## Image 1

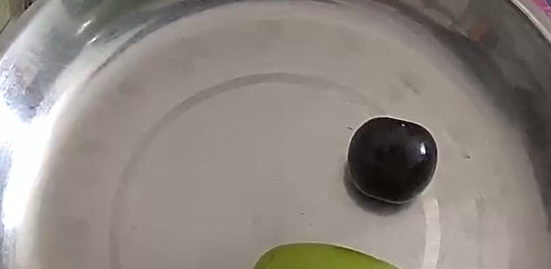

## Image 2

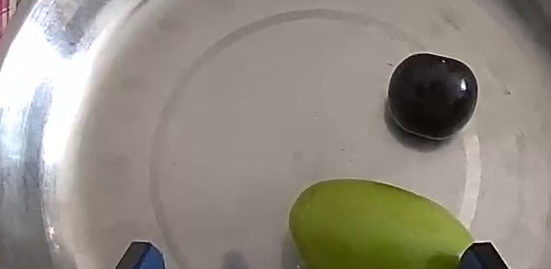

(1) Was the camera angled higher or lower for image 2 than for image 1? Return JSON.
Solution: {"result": "lower"}
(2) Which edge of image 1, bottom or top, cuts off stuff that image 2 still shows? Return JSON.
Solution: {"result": "bottom"}
